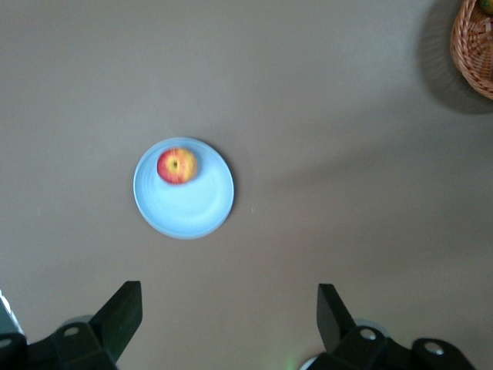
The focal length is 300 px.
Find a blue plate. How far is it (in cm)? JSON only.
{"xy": [186, 211], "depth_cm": 61.6}
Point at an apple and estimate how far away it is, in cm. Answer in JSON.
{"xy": [177, 163], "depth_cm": 54.2}
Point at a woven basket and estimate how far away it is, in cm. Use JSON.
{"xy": [471, 42], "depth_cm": 51.8}
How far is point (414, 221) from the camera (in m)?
0.619
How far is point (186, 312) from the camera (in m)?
0.674
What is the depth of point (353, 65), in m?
0.556
